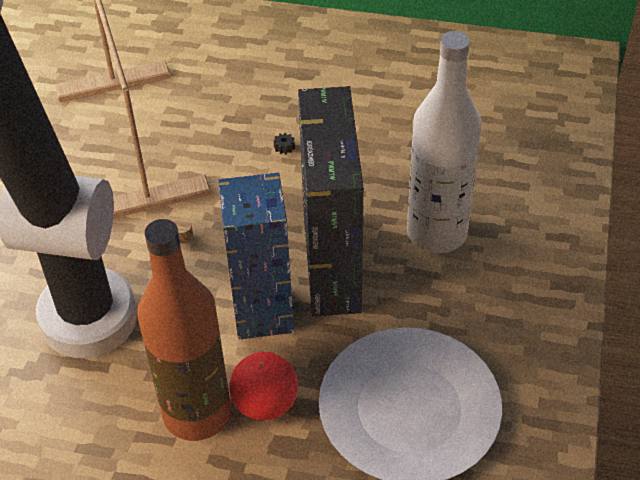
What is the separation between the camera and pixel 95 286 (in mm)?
1204

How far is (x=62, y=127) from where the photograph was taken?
59.10 inches

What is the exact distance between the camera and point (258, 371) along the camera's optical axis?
3.785ft

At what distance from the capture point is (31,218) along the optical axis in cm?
109.2

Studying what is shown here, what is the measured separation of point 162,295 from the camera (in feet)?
3.34

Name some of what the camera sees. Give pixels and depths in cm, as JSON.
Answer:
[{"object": "cylinder", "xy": [184, 230], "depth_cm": 134.8}]

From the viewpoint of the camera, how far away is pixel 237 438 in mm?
1180

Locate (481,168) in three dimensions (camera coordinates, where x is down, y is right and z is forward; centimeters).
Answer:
(-9.4, 21.2, 143.5)

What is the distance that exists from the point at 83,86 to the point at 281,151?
12.15 inches

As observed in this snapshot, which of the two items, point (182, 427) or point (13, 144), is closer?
point (13, 144)

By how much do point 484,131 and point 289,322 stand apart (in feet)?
1.38

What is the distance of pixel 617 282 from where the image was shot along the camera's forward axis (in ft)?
8.16

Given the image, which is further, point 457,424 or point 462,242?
point 462,242

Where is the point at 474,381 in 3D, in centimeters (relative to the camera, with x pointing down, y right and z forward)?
(15.6, 17.1, 120.7)

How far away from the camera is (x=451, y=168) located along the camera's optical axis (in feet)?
4.04

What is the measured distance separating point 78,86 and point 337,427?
0.66m

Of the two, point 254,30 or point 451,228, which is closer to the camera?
point 451,228

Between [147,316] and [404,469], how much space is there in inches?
12.51
